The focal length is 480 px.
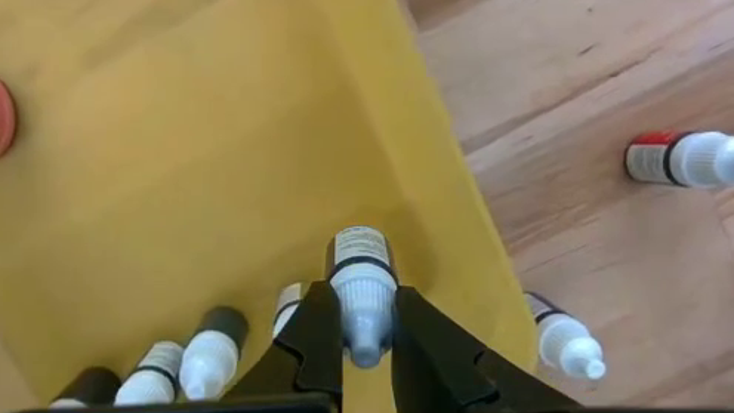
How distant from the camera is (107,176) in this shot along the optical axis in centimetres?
16.9

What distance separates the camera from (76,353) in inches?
6.90

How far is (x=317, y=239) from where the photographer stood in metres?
0.180

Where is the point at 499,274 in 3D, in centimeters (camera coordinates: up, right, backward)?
(-2.5, 4.7, -17.5)

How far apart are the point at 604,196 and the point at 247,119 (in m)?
0.138

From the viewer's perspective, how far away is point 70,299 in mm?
173

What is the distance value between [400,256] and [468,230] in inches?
1.08

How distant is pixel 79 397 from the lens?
15.4 centimetres

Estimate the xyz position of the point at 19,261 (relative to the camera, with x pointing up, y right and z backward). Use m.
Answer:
(-0.020, -0.130, -0.169)

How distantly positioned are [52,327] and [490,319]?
16.5cm

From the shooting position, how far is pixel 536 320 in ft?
0.556

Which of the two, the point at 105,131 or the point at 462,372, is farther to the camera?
the point at 105,131

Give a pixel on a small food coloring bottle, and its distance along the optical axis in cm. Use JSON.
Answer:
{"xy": [361, 287], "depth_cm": 10.0}

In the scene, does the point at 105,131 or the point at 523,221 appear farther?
the point at 523,221

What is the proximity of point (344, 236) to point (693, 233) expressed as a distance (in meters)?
0.153

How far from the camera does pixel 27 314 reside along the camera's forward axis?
17.2 cm

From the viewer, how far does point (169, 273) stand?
17.6 centimetres

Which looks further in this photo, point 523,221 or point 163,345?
point 523,221
